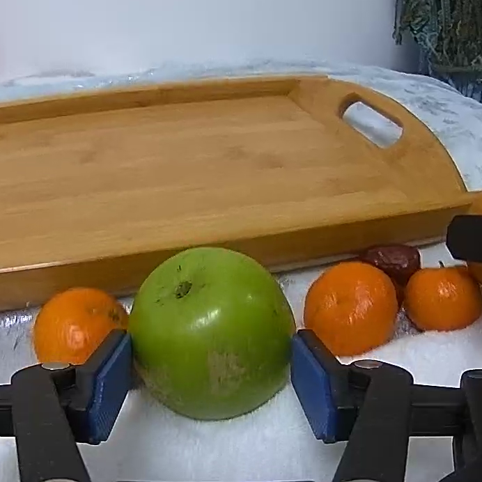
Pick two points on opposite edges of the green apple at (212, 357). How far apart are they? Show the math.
Real span ≈ 5.5 cm
Opposite edges: (212, 248), (212, 418)
Span in the image = 418 - 248 = 170 px
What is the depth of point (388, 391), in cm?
9.1
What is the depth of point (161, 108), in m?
0.440
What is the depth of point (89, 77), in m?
0.702
